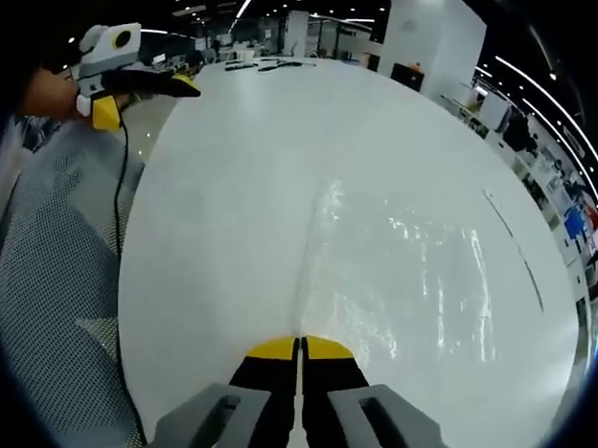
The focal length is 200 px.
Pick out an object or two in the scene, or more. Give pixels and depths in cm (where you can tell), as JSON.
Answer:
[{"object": "mesh chair", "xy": [48, 261]}, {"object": "black cable", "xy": [116, 194]}, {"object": "bag", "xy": [402, 271], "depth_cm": 16.3}]

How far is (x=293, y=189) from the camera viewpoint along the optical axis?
212 millimetres

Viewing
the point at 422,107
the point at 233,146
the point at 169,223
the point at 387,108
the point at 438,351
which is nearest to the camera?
the point at 438,351

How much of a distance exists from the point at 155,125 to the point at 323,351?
3041mm

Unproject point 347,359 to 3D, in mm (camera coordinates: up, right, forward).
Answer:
(-62, 23, 76)

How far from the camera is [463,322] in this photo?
0.132 metres

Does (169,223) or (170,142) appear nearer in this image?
(169,223)

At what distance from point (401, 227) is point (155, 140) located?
1.351 feet

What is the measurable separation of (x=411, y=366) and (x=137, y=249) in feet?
0.880

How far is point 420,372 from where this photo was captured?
107mm

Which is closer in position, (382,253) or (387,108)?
(382,253)

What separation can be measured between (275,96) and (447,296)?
499 mm

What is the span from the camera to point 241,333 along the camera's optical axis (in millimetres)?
124

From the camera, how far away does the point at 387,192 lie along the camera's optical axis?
225 mm

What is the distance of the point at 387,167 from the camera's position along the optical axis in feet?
0.853

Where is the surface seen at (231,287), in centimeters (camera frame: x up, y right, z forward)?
(-4.8, -5.2, 14.4)

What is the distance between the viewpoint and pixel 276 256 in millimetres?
164

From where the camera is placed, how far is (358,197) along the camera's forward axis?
0.701ft
